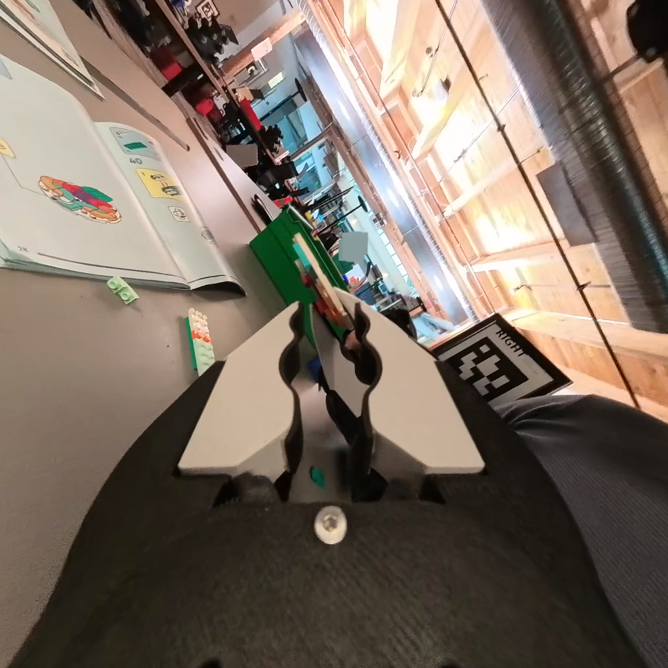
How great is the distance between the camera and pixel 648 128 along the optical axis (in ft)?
7.33

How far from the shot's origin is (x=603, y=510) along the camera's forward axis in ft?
0.72

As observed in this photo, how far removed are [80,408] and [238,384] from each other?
0.09 meters

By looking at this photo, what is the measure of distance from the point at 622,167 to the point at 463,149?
328.8 centimetres

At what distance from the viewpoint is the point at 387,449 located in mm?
69

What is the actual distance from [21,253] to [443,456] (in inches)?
7.45

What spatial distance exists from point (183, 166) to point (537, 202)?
355.4cm

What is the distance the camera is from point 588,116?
5.927 ft

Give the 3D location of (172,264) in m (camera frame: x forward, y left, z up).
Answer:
(0.231, 0.134, 0.058)

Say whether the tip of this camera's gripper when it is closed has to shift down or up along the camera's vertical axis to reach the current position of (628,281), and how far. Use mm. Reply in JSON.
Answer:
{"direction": "up", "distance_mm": 384}

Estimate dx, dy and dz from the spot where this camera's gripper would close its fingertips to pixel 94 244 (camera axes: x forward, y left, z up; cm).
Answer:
(1.9, 14.6, 3.9)

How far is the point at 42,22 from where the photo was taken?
0.26m

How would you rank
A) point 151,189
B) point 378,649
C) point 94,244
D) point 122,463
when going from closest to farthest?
point 378,649
point 122,463
point 94,244
point 151,189

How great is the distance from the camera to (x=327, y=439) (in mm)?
349

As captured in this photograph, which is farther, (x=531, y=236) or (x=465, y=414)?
(x=531, y=236)

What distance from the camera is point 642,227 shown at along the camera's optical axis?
1893 millimetres

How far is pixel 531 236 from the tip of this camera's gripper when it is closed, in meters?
5.20

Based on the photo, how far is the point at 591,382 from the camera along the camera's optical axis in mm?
4404

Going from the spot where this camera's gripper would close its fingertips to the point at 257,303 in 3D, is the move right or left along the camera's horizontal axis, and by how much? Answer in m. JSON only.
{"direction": "left", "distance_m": 0.106}

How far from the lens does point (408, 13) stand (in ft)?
12.18

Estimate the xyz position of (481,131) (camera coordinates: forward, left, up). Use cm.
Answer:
(392.7, -206.5, 283.5)

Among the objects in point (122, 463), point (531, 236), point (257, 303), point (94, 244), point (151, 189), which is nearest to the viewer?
point (122, 463)

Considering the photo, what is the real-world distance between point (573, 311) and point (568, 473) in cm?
522.4

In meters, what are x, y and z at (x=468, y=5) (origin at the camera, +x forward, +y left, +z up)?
(3.086, -1.477, 3.623)

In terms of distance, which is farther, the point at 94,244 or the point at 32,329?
the point at 94,244

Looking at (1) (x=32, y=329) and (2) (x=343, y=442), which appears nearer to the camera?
(1) (x=32, y=329)

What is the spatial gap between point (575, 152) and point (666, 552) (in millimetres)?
2676
